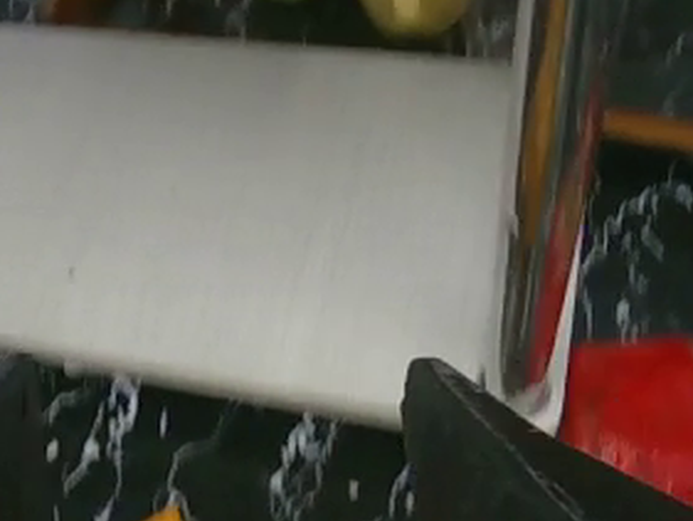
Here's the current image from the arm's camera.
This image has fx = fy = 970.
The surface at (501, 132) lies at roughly 48.3cm from the camera.
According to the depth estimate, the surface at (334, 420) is 48.1cm from the camera.
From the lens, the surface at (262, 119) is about 50.0cm away.
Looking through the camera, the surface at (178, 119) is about 50.5cm away.
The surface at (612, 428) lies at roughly 40.7cm from the camera.
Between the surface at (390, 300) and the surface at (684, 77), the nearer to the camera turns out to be the surface at (390, 300).
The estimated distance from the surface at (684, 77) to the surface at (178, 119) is 28.9cm.
